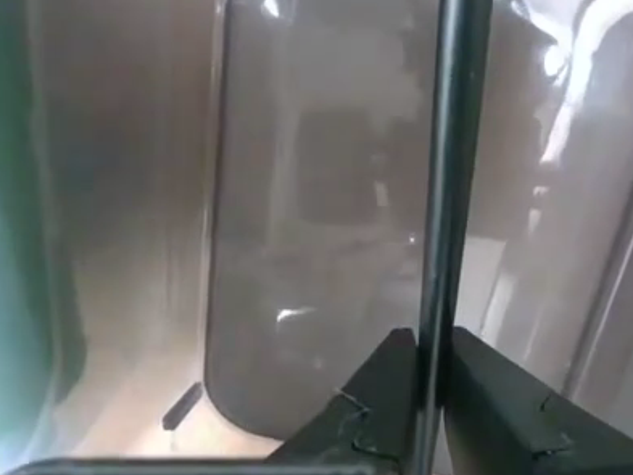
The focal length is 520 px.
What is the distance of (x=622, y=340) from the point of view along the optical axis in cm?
14.5

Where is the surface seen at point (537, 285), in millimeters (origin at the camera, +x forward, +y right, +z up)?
(148, 66, -14)

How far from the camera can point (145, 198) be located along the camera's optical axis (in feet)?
0.438

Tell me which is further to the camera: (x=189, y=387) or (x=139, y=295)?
(x=189, y=387)

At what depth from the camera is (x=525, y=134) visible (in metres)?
0.136

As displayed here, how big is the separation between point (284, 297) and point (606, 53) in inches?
4.50

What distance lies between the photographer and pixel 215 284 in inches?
6.79

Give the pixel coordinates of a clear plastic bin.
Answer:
[313,187]

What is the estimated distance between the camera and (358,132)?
0.484 feet

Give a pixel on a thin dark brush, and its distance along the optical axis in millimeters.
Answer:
[445,203], 80 millimeters

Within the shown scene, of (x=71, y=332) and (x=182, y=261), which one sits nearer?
(x=71, y=332)

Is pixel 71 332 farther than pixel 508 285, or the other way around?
pixel 508 285

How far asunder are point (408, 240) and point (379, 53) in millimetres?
53

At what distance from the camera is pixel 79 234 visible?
116 mm

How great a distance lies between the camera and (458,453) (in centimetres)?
8.6

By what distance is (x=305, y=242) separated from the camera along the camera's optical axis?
16.1cm

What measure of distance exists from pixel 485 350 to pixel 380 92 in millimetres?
81

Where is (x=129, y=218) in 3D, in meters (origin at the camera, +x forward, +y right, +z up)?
(0.130, -0.044, 0.004)

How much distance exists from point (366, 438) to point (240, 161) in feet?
0.364
